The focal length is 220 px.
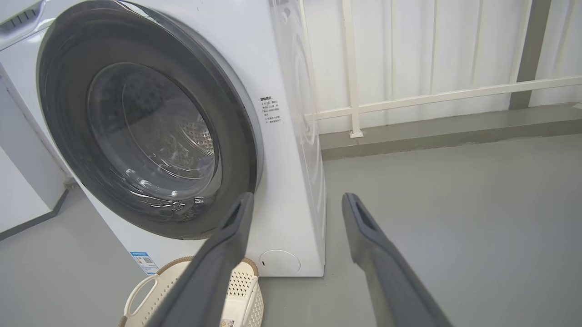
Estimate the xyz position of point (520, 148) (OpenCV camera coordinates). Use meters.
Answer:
(0.900, -0.050, 0.844)

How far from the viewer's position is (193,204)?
0.469 m

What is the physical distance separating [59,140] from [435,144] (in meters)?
1.231

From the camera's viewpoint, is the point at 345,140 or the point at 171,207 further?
the point at 345,140

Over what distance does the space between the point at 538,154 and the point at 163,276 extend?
1311 millimetres

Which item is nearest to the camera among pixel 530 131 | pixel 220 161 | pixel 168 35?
pixel 168 35

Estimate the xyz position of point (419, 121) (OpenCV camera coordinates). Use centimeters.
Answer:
(59.5, -18.6, 103.9)

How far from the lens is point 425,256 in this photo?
54.9 cm

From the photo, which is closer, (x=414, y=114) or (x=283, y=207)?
(x=283, y=207)

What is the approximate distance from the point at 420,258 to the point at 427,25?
0.870 meters

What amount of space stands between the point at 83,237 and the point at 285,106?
1.155 m

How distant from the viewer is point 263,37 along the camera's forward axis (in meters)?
0.333

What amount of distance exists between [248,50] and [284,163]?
201mm

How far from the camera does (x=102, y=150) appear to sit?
46.9 cm

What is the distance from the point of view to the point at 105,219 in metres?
0.564

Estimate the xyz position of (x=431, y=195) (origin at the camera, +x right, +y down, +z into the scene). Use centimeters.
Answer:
(46.4, 11.6, 73.6)

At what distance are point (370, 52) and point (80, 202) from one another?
172.0 centimetres

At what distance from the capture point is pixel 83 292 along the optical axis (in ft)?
2.190

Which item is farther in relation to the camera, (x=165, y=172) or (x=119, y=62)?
(x=165, y=172)

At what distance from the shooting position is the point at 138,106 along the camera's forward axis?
1.446ft

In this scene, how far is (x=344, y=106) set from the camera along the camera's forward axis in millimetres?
1008

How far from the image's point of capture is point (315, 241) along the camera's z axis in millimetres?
505

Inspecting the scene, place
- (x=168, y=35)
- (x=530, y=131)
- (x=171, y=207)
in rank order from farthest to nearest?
1. (x=530, y=131)
2. (x=171, y=207)
3. (x=168, y=35)
